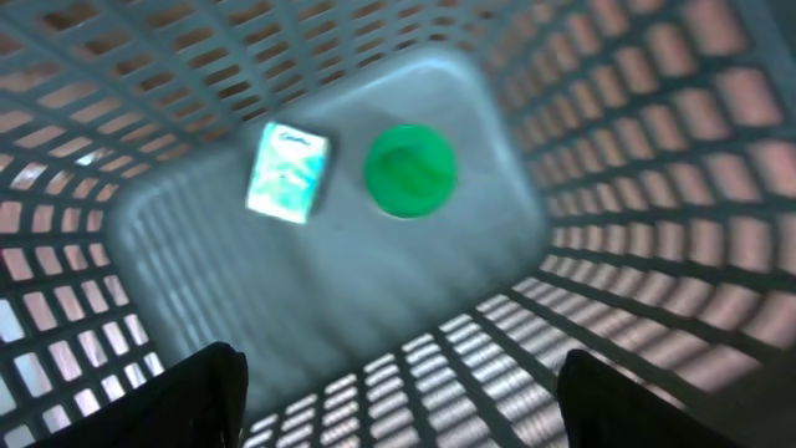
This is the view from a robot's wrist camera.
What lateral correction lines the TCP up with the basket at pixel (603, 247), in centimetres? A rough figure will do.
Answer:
Right 15 cm
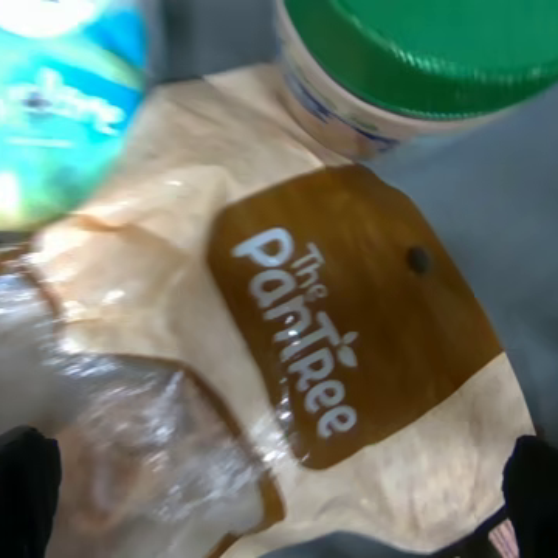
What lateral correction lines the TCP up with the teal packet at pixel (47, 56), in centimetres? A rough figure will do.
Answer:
Left 6 cm
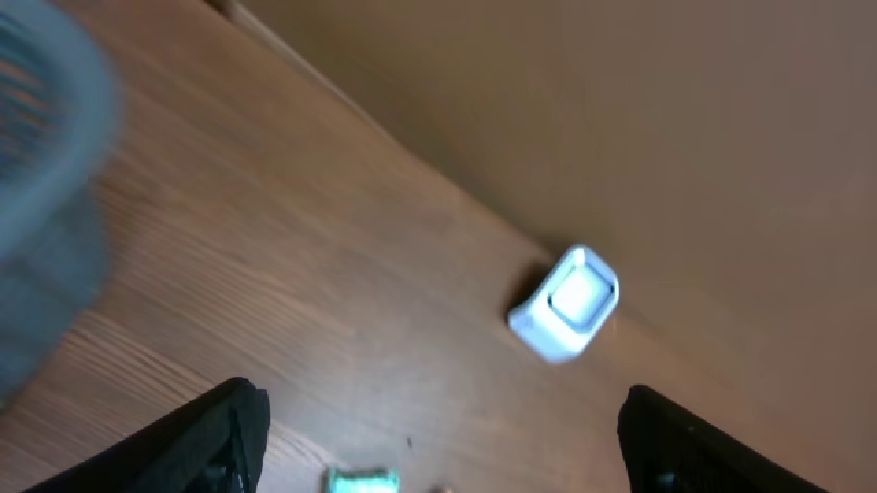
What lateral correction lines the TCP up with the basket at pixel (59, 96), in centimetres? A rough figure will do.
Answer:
Left 18 cm
